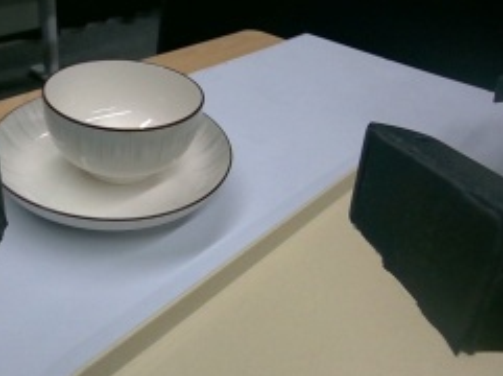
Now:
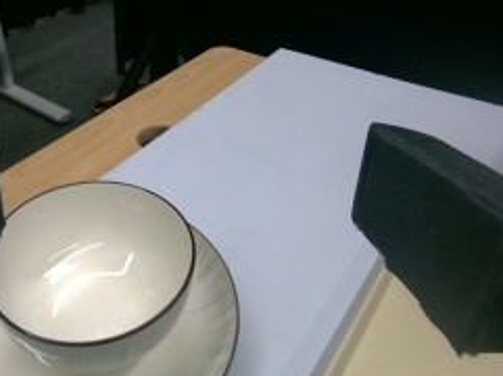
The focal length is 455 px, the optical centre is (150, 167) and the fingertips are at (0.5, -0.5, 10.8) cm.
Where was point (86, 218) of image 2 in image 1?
[123, 89]
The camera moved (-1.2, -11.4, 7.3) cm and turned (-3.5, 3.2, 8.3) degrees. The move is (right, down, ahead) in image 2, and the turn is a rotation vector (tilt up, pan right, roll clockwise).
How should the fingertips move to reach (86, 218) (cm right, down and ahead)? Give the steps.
In image 1: (123, 89)
Lens distortion: small
Corrected for the turn = (123, 89) rotated by (3.5, -3.2, -8.3) degrees = (84, 66)
Shift in y = 66 − 218 = -152 px
Pixels from centre = 66 − 167 = -101 px
Depth = (focal length × move down − pixels from centre × move ahead) ÷ shift = (455 × (-11.4) − (-101) × 7.3) ÷ (-152) = (-5187 − (-737.3)) ÷ (-152) = -4449.7 ÷ (-152) = 29.3 cm
Right of the camera = (x − centre x) × depth ÷ focal length = (86 − 150) × 29.3 ÷ 455 = -4.1 cm
Down from the camera = (y − centre y) × depth ÷ focal length = (218 − 167) × 29.3 ÷ 455 = 3.3 cm
From the fingertips = (right, down, depth) − fingertips = (-4.1, 3.3, 29.3) − (0.5, -0.5, 10.8) = (-4.6, 3.8, 18.5) cm
Between the fingers? no
